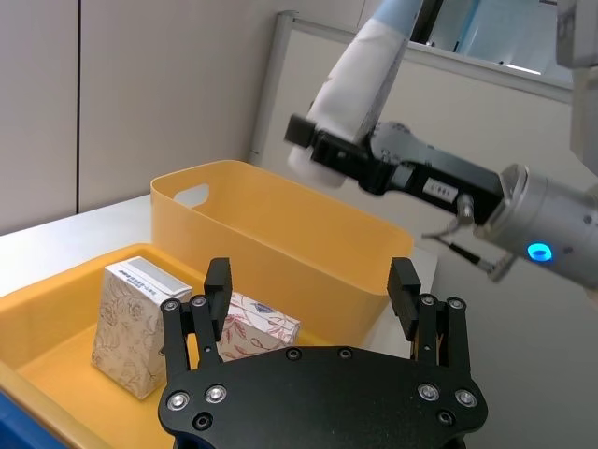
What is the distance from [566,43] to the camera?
0.202m

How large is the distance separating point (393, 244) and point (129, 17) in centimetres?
43.7

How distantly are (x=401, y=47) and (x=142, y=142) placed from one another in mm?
453

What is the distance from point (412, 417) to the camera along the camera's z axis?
104mm

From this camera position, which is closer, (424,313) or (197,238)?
(424,313)

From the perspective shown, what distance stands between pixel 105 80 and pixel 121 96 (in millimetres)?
34

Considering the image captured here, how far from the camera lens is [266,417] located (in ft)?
0.334

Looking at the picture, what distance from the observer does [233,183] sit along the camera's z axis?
570 mm

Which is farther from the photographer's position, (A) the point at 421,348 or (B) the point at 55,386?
(B) the point at 55,386

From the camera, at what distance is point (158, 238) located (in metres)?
0.417

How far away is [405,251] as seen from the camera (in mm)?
472

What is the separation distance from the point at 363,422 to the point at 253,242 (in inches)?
10.62

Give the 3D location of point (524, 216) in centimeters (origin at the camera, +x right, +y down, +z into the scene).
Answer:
(14.1, -0.5, 22.8)

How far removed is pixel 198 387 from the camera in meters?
0.112

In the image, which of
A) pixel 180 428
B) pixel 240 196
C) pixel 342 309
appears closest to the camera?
pixel 180 428

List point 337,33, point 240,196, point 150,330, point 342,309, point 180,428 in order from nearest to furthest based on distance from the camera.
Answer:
point 180,428 → point 150,330 → point 342,309 → point 240,196 → point 337,33

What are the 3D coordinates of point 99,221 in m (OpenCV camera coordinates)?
(-0.285, -0.006, 0.524)

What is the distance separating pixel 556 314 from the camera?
0.644 meters

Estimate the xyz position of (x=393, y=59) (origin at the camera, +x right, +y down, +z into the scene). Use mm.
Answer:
(60, -105, 231)

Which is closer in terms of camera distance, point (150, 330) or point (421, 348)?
point (421, 348)

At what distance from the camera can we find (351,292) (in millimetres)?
340

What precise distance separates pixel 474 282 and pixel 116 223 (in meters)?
0.627

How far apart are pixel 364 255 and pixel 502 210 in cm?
30.3
